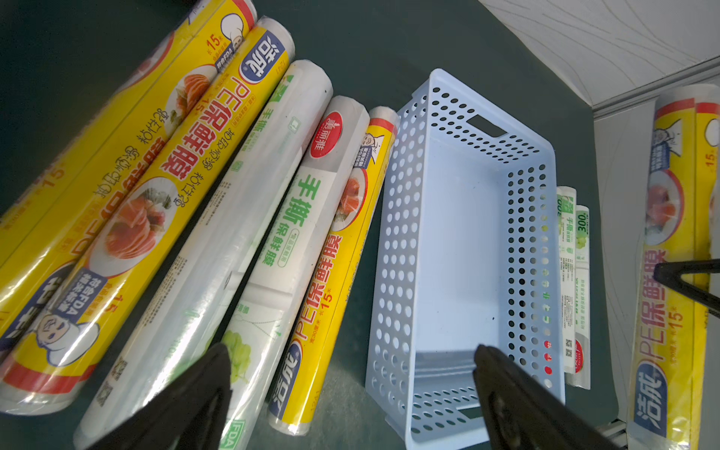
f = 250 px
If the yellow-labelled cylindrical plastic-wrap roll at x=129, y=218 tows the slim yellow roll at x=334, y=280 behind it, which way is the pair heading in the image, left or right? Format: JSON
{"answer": "left"}
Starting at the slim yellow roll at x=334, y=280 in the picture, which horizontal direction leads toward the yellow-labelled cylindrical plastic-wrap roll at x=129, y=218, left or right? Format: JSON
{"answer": "left"}
